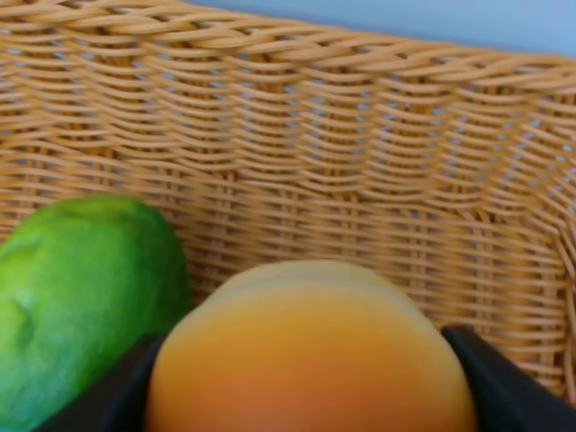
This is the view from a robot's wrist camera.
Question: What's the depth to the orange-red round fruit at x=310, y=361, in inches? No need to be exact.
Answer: 3 in or so.

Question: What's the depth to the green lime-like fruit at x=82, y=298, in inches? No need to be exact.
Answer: 6 in or so.

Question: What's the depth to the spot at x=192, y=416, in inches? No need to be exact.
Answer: 4 in or so.

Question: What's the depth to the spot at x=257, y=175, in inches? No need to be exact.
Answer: 9 in or so.

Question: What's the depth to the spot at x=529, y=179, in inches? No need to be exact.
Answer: 8 in or so.

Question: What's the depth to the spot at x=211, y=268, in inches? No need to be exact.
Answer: 8 in or so.

